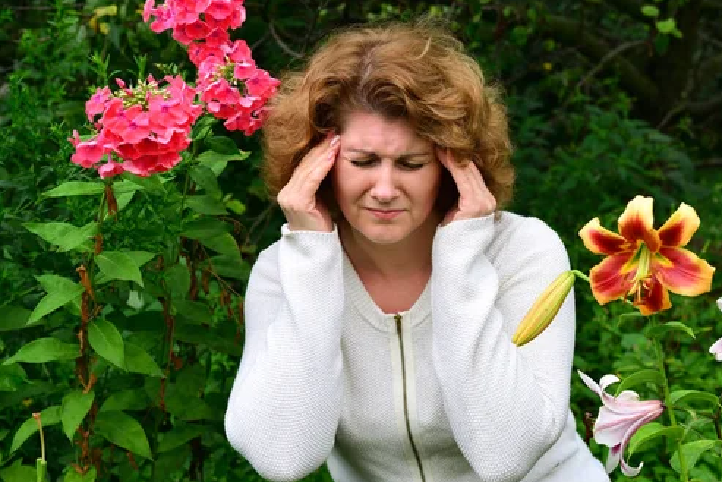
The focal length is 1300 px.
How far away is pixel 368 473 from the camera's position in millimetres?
2341

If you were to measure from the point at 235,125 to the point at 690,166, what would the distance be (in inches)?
97.9

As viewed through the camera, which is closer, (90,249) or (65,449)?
(90,249)

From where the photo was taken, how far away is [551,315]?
4.28 ft

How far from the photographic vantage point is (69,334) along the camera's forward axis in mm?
2385

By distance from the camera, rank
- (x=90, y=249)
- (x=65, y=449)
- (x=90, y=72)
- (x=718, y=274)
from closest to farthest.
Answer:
(x=90, y=249)
(x=65, y=449)
(x=90, y=72)
(x=718, y=274)

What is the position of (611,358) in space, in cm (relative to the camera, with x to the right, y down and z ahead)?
(73, 34, 382)

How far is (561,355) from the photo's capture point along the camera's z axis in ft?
7.11

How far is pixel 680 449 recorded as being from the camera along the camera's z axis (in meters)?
1.39

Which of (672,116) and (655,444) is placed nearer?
(655,444)

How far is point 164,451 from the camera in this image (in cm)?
249

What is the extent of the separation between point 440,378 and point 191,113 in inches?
23.8

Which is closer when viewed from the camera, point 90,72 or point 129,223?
point 129,223

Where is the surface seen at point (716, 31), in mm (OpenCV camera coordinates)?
(1507, -887, 5505)

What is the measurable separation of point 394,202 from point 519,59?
2.55 m

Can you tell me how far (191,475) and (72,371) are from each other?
699 millimetres

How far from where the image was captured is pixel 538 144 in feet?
14.6

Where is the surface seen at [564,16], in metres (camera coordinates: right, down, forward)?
(0.74, -0.81, 4.72)

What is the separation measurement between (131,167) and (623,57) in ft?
10.9

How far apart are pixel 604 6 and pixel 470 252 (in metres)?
3.12

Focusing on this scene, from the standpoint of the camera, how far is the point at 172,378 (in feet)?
8.02

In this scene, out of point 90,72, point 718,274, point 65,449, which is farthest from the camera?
point 718,274

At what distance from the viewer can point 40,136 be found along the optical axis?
2412 mm
